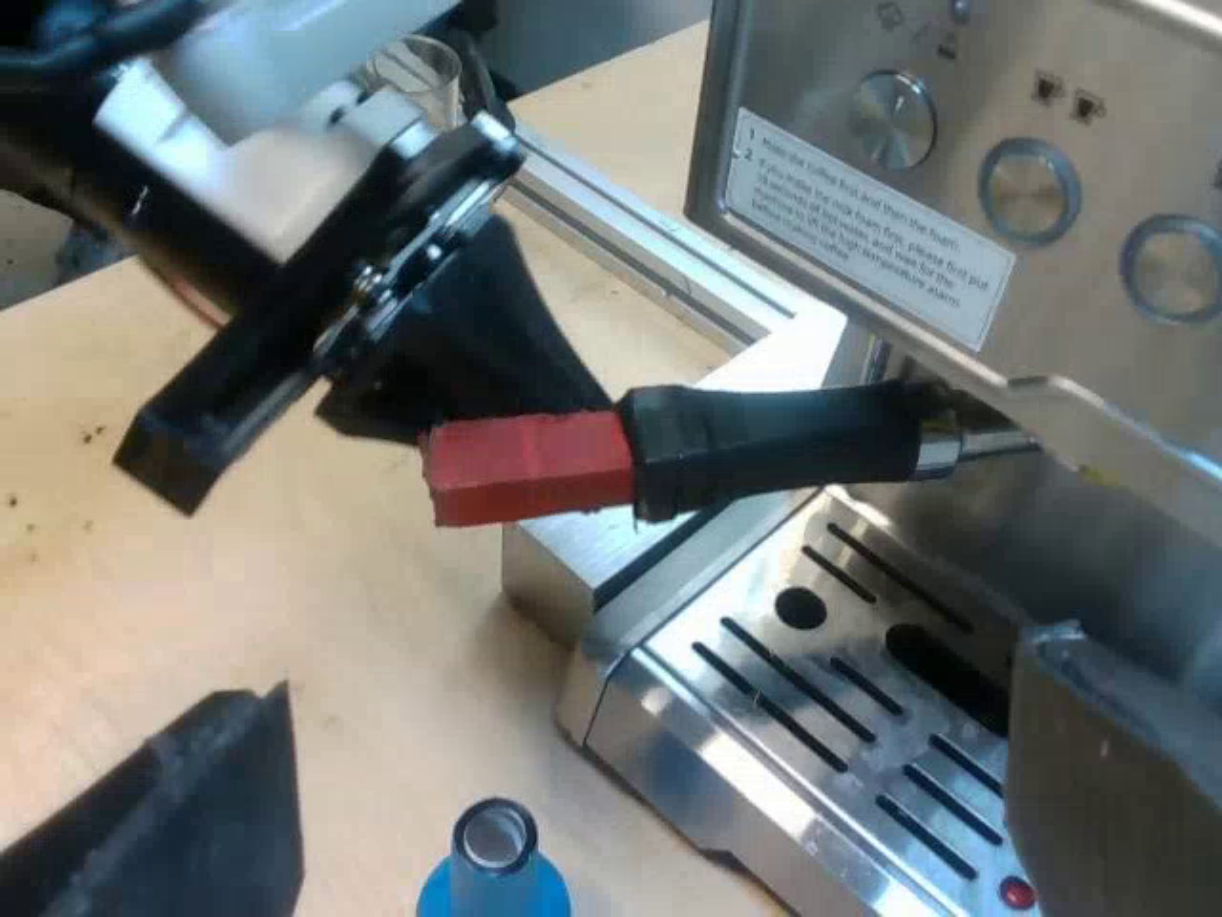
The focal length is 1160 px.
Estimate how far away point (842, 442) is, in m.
0.320
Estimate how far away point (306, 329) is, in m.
0.265
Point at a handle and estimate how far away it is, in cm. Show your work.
Position in the image: (764, 444)
Edge pixels: (720, 392), (737, 499)
Size in pixels = √((737 − 720)² + (499 − 392)²) = 108 px
Physical size ≈ 3.0 cm
Distance from the camera = focal length × physical size ÷ size in pixels = 1160 × 3.0 ÷ 108 = 32.2 cm
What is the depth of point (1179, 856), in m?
0.082
